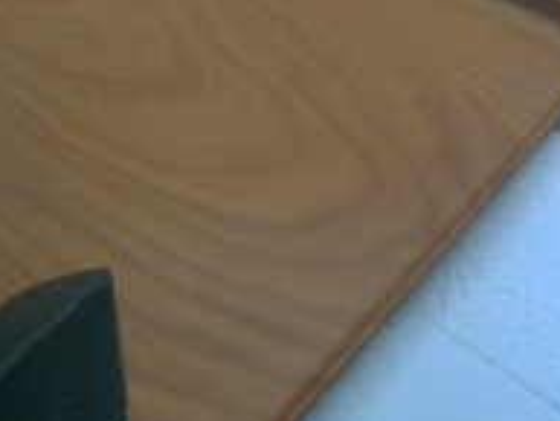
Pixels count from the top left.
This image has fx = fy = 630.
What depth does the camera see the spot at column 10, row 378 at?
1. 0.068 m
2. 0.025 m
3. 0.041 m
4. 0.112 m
1. 0.068 m
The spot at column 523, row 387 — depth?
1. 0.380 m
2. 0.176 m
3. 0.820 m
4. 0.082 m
2. 0.176 m
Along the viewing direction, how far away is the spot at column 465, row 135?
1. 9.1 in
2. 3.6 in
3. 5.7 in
1. 9.1 in
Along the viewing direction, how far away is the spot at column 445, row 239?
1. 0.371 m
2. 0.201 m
2. 0.201 m
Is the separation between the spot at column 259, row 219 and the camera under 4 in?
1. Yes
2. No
2. No
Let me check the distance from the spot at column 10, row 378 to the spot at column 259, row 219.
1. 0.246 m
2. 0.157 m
2. 0.157 m
